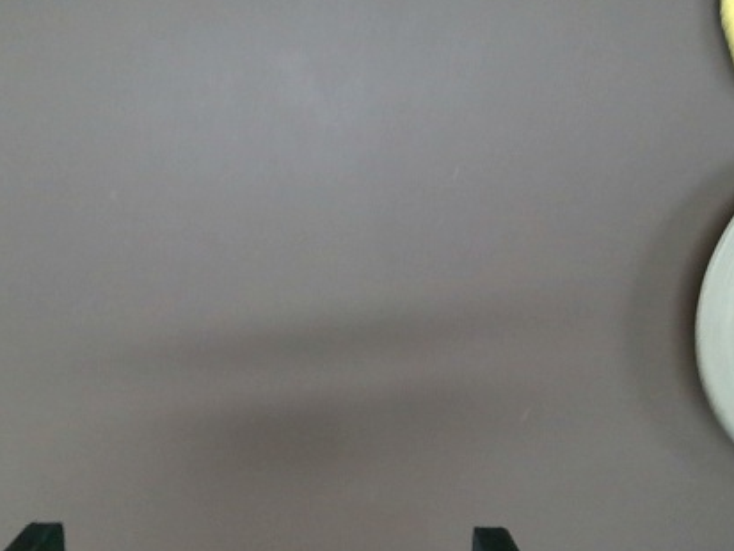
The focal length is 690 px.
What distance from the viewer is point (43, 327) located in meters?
0.56

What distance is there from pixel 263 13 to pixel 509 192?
0.803 feet

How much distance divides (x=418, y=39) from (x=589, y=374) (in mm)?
311

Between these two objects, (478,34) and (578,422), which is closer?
(478,34)

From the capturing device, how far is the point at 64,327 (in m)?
0.56

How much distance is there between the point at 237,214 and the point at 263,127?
7.4 cm

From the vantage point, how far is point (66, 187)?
1.807 ft

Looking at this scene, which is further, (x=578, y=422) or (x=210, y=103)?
(x=578, y=422)

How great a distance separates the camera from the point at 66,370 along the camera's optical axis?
1.867 feet

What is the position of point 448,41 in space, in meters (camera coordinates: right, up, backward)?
(0.064, 0.186, -0.556)

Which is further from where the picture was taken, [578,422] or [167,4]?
[578,422]

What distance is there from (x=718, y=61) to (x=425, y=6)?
0.784ft

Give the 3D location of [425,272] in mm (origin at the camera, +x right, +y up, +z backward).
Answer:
(48, 2, -576)

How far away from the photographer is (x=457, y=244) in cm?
57.5

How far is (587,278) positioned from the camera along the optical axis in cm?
58.6

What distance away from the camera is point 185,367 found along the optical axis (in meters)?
0.57

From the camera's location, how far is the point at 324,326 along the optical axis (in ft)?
1.89

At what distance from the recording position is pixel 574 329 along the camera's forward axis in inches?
23.27

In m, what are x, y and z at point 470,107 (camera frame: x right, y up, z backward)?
(0.082, 0.135, -0.563)

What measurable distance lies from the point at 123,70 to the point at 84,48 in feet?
0.12

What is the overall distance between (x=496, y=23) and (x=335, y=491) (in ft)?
1.35
